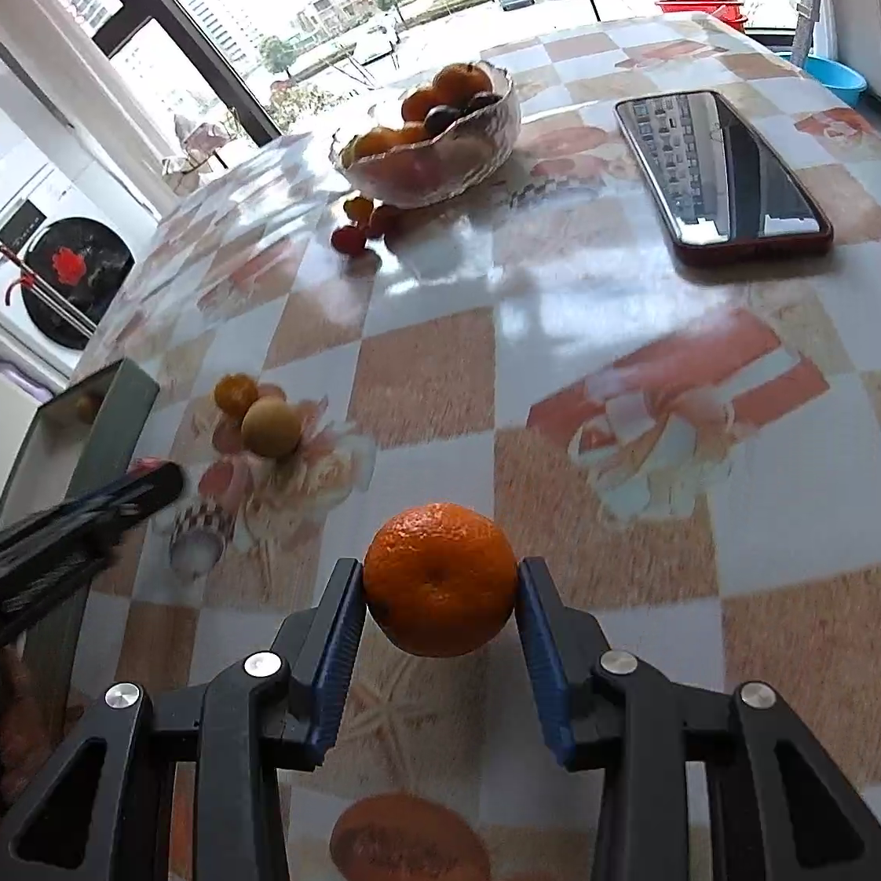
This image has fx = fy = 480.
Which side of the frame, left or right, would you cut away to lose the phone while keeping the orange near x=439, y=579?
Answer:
right
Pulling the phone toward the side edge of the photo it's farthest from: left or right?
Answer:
left
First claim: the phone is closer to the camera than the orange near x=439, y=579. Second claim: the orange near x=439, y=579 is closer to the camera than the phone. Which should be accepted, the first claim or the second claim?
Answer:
the second claim
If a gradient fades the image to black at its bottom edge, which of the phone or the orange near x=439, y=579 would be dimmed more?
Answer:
the orange
